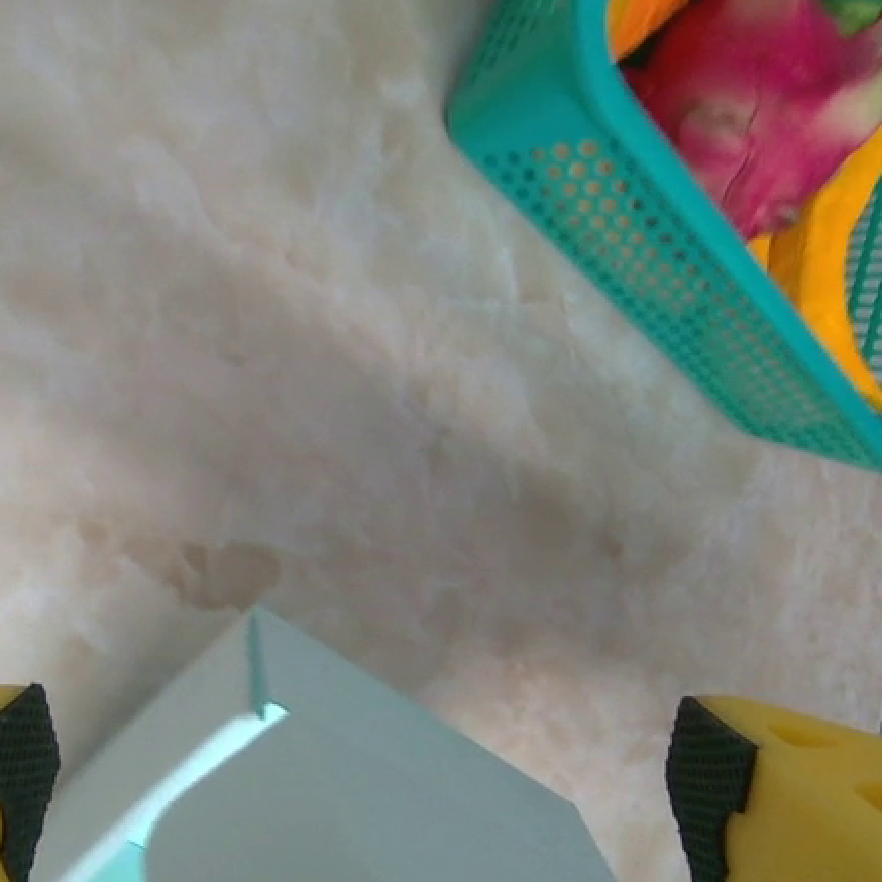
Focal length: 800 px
[request] How far must the arm move sideways so the gripper is aligned with the basket located at (541, 112) in centimetres?
[reply] Seen from the wrist camera, the basket located at (541, 112) is offset from the fingertips by 6.2 cm right.
[request] How far is the fingertip position from the pink dragon fruit located at (753, 81) in centimetres?
[reply] Measured at the fingertips, my distance to the pink dragon fruit located at (753, 81) is 32.9 cm.
[request] how far do the fingers have to go forward to get to the basket located at (541, 112)
Use centimetres.
[reply] The approach-axis offset between the TCP and the basket located at (541, 112) is 22.7 cm.
[request] In the gripper's own frame, where vertically is the basket located at (541, 112) compared with the gripper's line of pointing in centimetres?
[reply] To line the gripper up with the basket located at (541, 112) in its own frame, it must move 5.4 cm up.
